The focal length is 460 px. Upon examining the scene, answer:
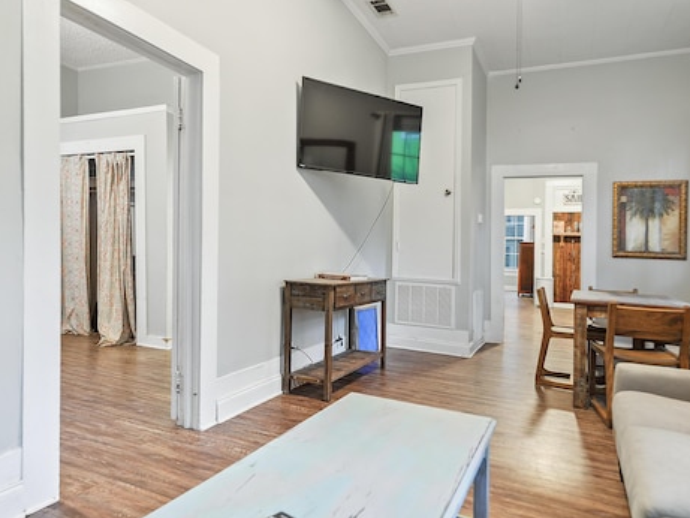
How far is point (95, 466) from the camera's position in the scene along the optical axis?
2.22 meters

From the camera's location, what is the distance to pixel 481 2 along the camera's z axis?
4130 mm

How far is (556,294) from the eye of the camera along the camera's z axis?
10333 mm

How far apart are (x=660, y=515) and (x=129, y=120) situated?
216 inches

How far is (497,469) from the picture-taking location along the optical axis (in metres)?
2.25

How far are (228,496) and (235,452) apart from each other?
140 centimetres

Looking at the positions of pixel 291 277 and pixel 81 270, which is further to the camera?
pixel 81 270

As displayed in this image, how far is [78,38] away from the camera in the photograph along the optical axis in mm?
4732

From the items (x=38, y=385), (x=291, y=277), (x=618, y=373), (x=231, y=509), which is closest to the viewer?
(x=231, y=509)

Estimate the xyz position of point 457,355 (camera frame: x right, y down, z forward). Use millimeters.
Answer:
(1175, 1008, 4724)

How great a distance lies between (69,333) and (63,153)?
2.08 meters

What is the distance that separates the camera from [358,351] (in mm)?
4288

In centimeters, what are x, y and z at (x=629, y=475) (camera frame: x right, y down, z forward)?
(94, 71, 148)

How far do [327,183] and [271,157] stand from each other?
0.82 meters

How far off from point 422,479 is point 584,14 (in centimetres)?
470

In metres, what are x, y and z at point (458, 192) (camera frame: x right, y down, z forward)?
(1.23, -0.71, 4.89)

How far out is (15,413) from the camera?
5.84 ft

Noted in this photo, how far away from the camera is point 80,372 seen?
3.85 m

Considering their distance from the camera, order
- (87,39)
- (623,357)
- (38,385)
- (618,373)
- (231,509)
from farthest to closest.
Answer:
1. (87,39)
2. (623,357)
3. (618,373)
4. (38,385)
5. (231,509)

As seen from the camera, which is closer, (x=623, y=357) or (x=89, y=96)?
(x=623, y=357)

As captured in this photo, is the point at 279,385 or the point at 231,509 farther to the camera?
the point at 279,385

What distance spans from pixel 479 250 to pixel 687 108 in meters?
2.67

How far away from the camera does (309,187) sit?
3769 millimetres
